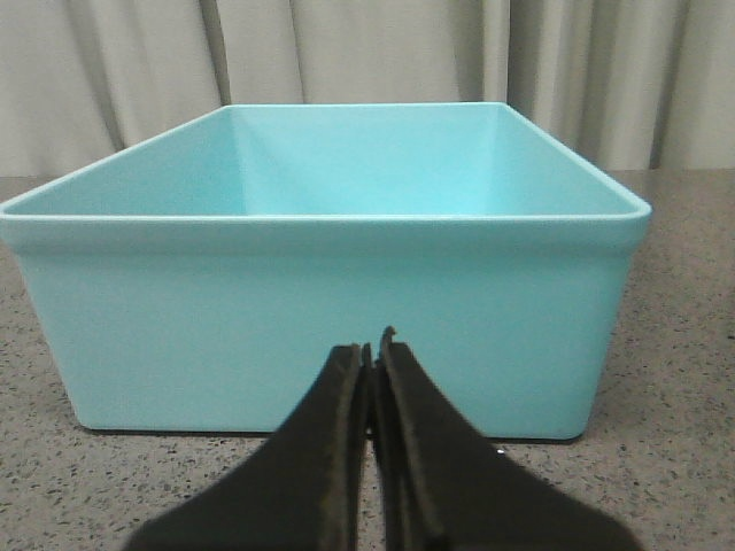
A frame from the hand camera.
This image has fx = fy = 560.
[request] Find the depth of the blue box at (334, 321).
[reply] 21.2cm
[request] What is the distance between the camera and point (21, 132)?
[reply] 67.8cm
[request] Please identify which of point (26, 185) and point (117, 414) is nearest the camera.
[reply] point (117, 414)
[request] is point (89, 510) behind point (294, 55) depth-wise
Reply YES or NO.
[reply] NO
[request] What's the depth to point (14, 116)?
[reply] 67.0cm
[request] Depth estimate for point (346, 129), please.
[reply] 48.7cm
[request] If you stretched a string from point (89, 510) straight to the blue box at (334, 321), how long would it be?
[reply] 11.1cm
